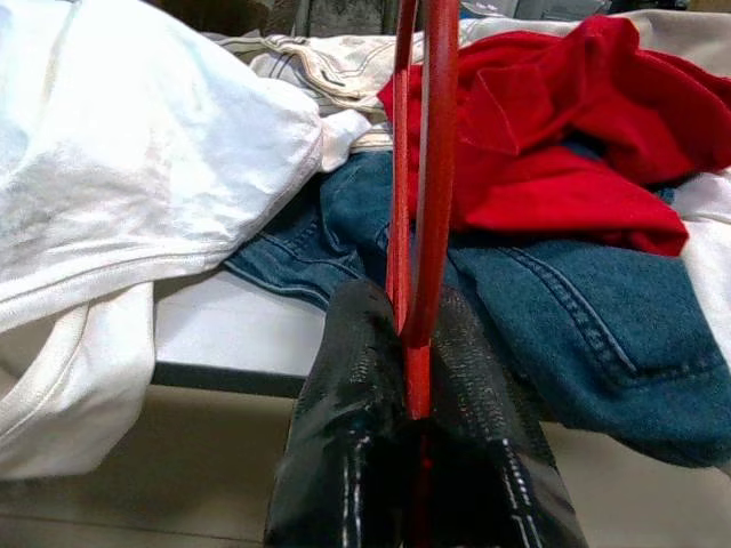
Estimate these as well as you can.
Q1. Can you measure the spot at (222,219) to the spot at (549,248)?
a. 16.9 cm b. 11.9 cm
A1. a

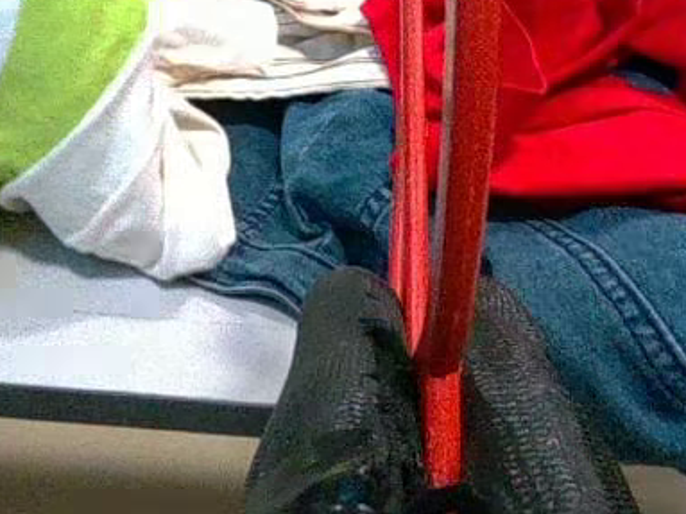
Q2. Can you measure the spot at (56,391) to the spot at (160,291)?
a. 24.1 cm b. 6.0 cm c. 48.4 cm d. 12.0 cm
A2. b

